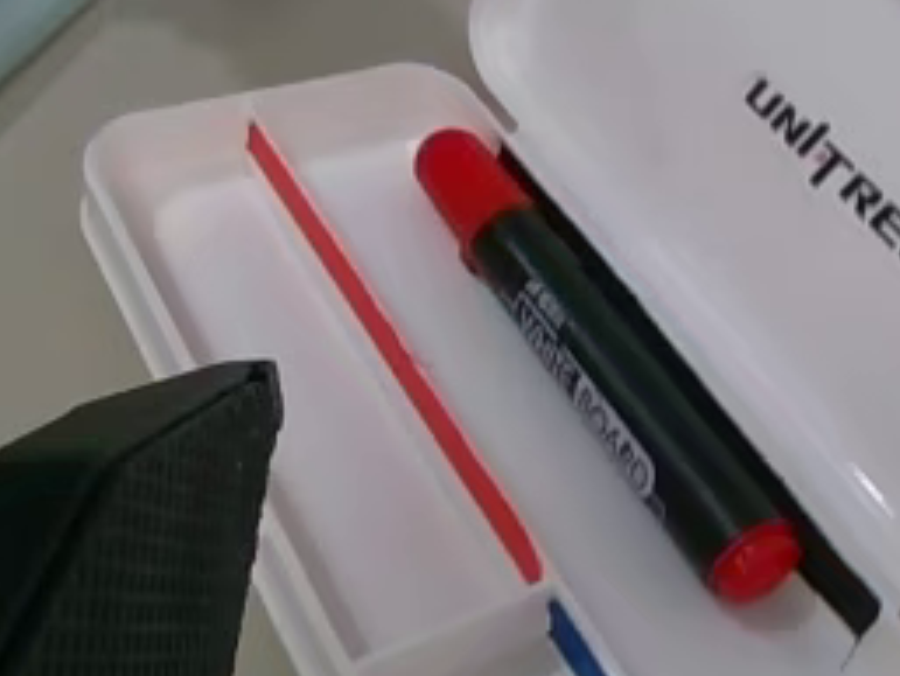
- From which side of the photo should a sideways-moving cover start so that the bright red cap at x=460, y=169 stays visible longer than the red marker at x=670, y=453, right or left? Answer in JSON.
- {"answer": "right"}
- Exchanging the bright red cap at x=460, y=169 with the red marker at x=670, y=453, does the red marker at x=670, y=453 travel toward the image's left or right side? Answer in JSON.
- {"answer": "left"}
